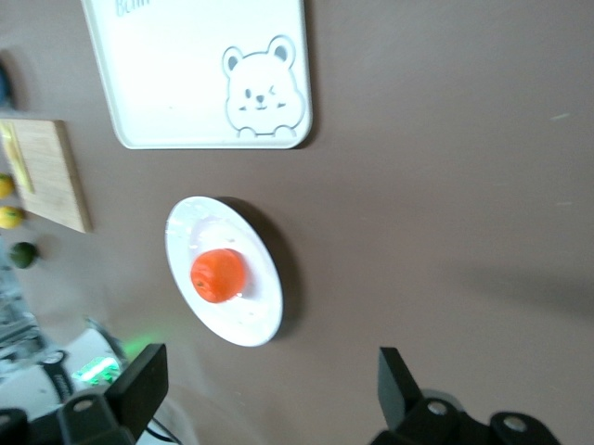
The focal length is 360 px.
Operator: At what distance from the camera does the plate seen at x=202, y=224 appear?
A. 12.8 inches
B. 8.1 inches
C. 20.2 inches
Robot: C. 20.2 inches
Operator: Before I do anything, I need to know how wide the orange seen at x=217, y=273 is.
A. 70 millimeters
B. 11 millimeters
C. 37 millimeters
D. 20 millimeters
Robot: A. 70 millimeters
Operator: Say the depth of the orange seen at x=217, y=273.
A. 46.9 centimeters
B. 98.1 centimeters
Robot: A. 46.9 centimeters
